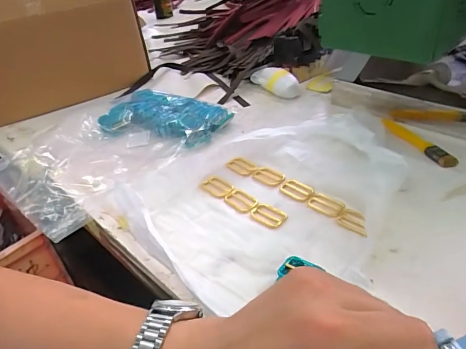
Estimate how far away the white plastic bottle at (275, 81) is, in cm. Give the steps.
Endpoints: (258, 70), (299, 95)
Actual size ≈ 10.0 cm
Apparent size = sqrt((299 - 258)^2 + (95 - 70)^2) = 48 px
Focal length ≈ 380 px
Depth = focal length * actual size / apparent size = 380 * 10.0 / 48 = 79.2 cm
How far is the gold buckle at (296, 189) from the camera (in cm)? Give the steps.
Endpoints: (281, 184), (311, 197)
Actual size ≈ 4.4 cm
Apparent size = sqrt((311 - 281)^2 + (197 - 184)^2) = 33 px
Depth = focal length * actual size / apparent size = 380 * 4.4 / 33 = 50.7 cm
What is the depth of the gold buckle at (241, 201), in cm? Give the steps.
Endpoints: (230, 193), (252, 209)
Actual size ≈ 3.8 cm
Apparent size = sqrt((252 - 230)^2 + (209 - 193)^2) = 27 px
Depth = focal length * actual size / apparent size = 380 * 3.8 / 27 = 53.5 cm
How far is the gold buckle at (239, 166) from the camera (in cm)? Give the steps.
Endpoints: (229, 160), (253, 172)
Actual size ≈ 4.0 cm
Apparent size = sqrt((253 - 229)^2 + (172 - 160)^2) = 27 px
Depth = focal length * actual size / apparent size = 380 * 4.0 / 27 = 56.3 cm
